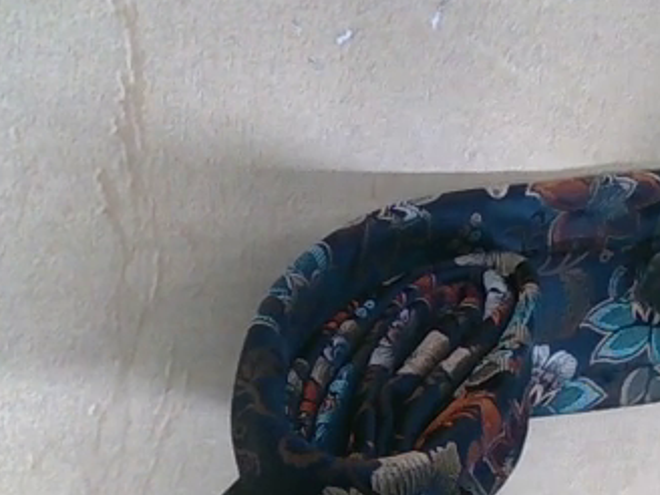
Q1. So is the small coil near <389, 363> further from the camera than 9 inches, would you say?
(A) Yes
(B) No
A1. B

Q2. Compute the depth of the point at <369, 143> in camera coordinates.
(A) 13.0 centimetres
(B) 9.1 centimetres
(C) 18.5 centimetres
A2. C

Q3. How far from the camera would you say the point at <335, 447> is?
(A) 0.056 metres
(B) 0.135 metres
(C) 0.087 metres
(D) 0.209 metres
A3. B

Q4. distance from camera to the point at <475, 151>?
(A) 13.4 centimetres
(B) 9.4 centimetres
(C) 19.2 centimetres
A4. C

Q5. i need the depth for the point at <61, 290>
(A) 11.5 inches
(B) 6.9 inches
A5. B

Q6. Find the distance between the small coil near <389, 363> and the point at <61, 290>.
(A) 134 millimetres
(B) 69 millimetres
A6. B

